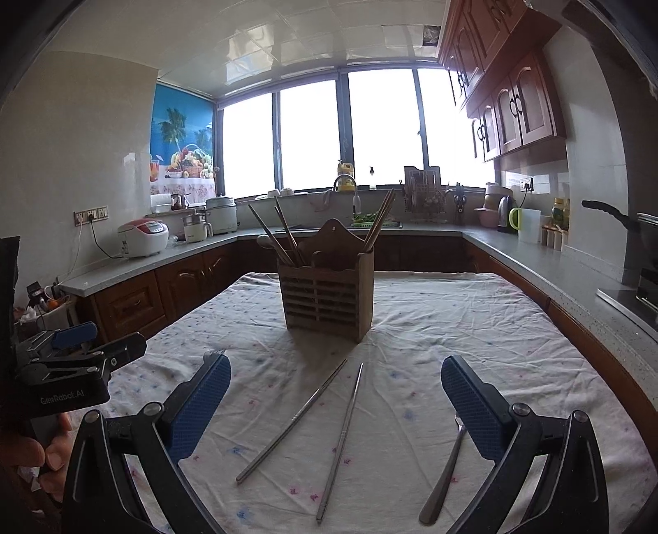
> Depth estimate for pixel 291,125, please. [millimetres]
2034 millimetres.
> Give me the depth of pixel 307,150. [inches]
81.8 inches.
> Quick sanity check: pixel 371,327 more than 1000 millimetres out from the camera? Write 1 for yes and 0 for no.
0
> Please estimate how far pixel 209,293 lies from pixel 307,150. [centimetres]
152.5 centimetres.
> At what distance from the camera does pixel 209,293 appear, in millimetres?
1389 millimetres.
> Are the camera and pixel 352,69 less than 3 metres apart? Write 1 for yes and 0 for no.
1
